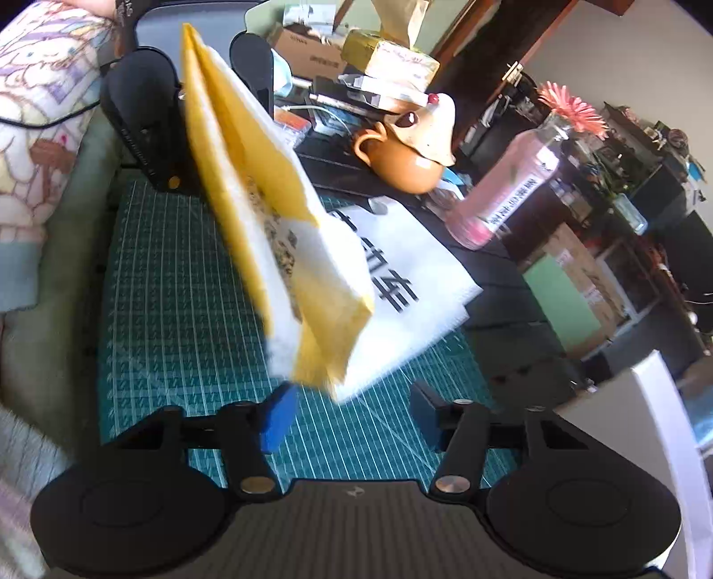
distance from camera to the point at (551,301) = 138 cm
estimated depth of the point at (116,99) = 10 cm
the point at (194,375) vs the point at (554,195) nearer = The point at (194,375)
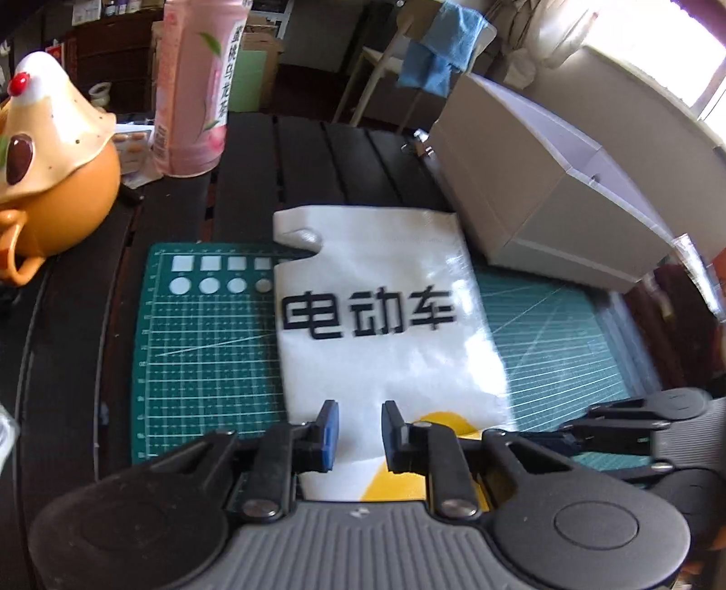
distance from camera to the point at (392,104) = 130 cm
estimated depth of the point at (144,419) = 14 cm
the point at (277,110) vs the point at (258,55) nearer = The point at (258,55)
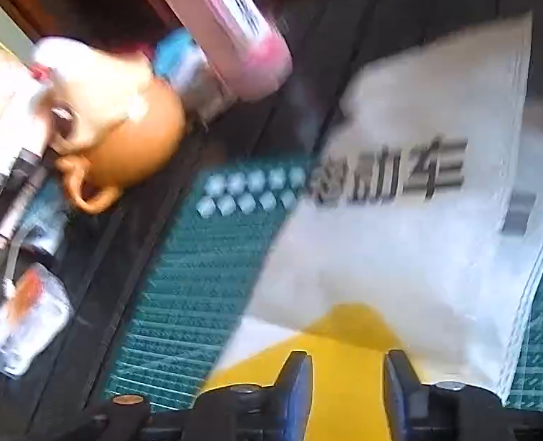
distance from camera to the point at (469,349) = 21 cm
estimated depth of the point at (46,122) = 44 cm
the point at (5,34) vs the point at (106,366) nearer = The point at (106,366)
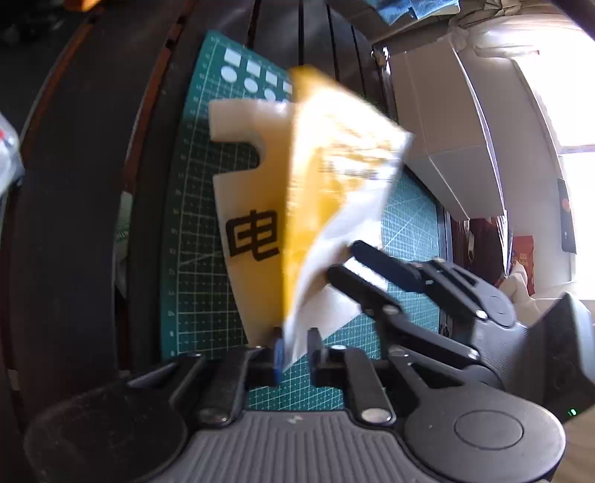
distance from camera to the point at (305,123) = 13 cm
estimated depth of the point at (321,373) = 9 cm
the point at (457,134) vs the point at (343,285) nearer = The point at (343,285)
